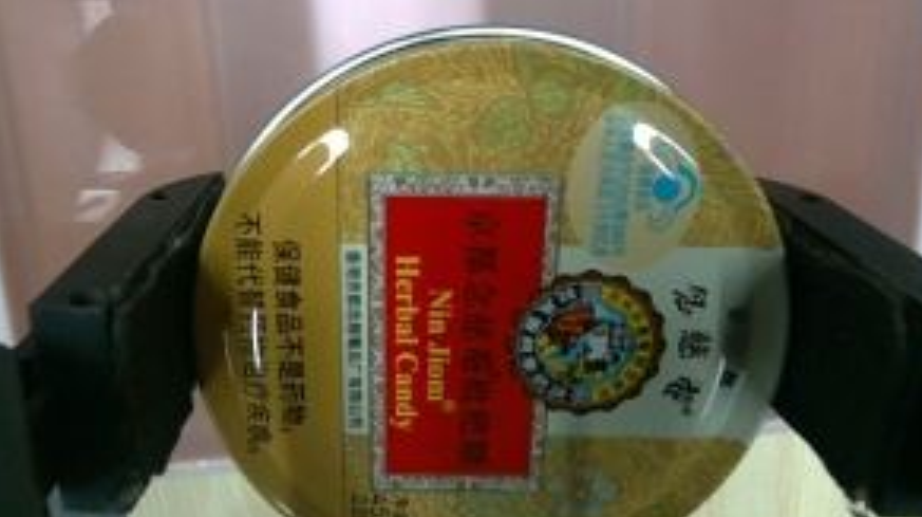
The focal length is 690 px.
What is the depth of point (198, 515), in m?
0.269
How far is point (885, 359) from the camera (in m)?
0.063
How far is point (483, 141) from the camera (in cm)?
6.5
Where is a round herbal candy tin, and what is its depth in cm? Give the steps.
Location: (492, 268)
Endpoints: (198, 288), (784, 288)
Span in pixels = 784 - 198 = 586 px
Real span ≈ 6.0 cm
Distance from the camera = focal length × real span / span in pixels = 690 × 6.0 / 586 = 7.1 cm
